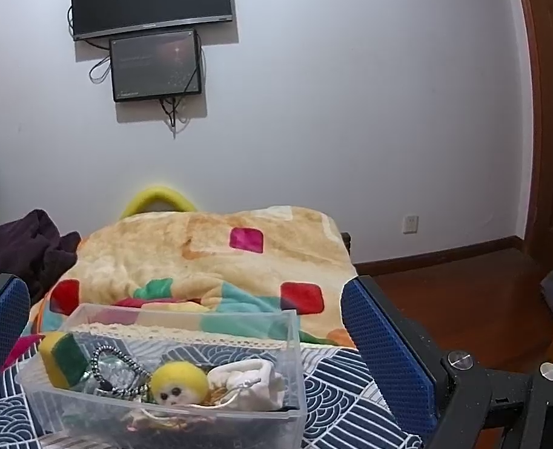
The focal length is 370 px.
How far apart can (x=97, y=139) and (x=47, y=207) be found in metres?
0.448

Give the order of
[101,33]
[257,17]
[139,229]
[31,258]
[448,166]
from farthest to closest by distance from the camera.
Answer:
[448,166] > [257,17] > [101,33] > [139,229] > [31,258]

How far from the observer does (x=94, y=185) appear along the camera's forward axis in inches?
62.94

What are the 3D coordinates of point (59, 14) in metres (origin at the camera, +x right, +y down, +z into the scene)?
(-0.964, -0.975, 1.318)

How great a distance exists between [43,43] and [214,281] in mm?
1482

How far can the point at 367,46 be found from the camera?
5.200 ft

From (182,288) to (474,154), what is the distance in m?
1.771

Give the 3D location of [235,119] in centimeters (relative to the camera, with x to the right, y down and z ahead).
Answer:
(-17.4, -46.1, 160.2)

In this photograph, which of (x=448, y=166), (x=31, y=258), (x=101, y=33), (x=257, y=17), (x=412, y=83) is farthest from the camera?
(x=448, y=166)

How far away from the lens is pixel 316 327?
2.091 ft

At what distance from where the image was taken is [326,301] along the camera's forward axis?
27.79 inches

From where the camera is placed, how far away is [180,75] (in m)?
1.439

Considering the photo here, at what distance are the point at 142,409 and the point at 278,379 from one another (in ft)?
0.371

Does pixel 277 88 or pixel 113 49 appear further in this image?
pixel 277 88

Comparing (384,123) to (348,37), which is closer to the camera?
(348,37)

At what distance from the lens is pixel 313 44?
1548 mm

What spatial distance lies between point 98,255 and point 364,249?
1371mm

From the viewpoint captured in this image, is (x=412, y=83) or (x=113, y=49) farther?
(x=412, y=83)

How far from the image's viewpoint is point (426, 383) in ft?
0.272

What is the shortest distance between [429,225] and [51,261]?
177.6 cm

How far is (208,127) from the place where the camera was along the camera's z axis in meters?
1.597

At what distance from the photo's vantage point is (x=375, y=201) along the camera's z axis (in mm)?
1824

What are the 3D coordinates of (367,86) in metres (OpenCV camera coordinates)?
(0.450, -0.621, 1.641)
